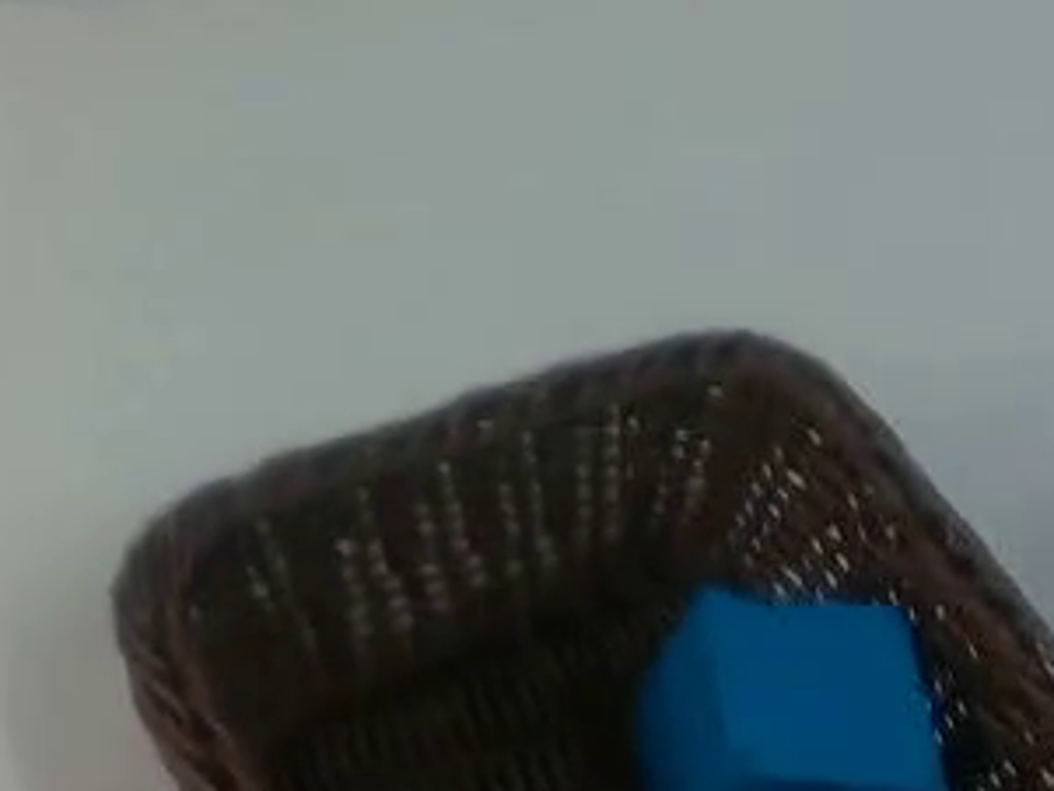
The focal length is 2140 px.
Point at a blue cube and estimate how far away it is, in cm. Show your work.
Position in the image: (789, 743)
Edges: (635, 732), (948, 767)
Size in pixels = sqrt((948 - 635)**2 + (767 - 732)**2) = 315 px
Physical size ~ 7.4 cm
Distance from the camera = focal length * physical size / size in pixels = 2140 * 7.4 / 315 = 50.3 cm
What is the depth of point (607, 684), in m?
0.53
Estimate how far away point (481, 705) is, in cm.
52.4
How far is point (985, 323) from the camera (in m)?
0.64
